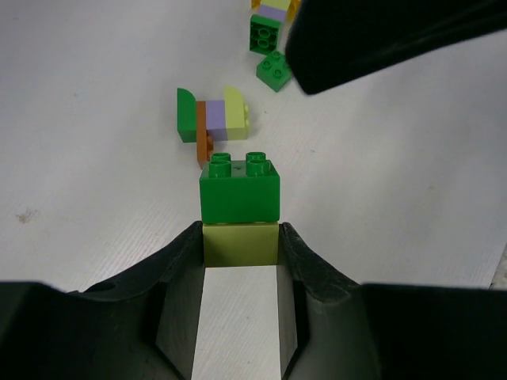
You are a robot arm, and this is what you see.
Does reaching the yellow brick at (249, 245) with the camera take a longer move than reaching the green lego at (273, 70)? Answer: no
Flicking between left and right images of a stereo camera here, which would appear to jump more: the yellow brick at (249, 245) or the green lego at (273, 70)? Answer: the yellow brick
